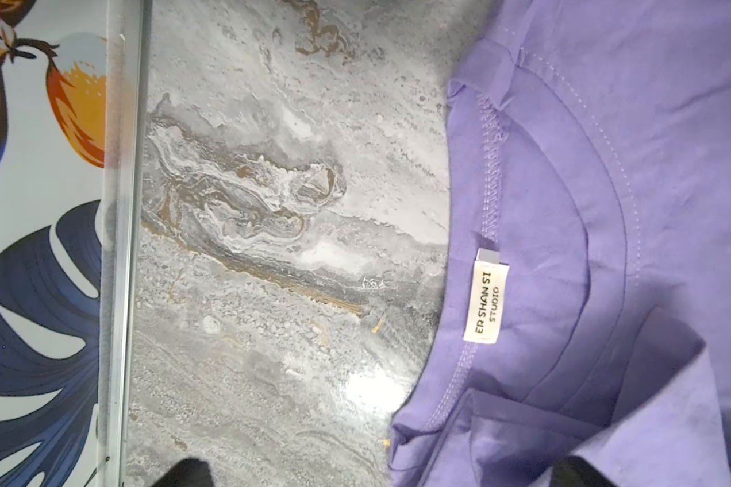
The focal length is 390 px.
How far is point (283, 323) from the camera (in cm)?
21.4
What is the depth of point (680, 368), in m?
0.179
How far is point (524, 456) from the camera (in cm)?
20.9
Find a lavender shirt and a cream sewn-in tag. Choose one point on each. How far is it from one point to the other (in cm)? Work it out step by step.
Lavender shirt: pixel (694, 123), depth ≈ 16.6 cm
Cream sewn-in tag: pixel (491, 271), depth ≈ 19.2 cm
Gap across the image ≈ 10.0 cm
Depth gap = 19.2 - 16.6 = 2.6 cm
Straight-line distance = √(gap across the image² + depth gap²) = √(10.0² + 2.6²) = 10.3 cm
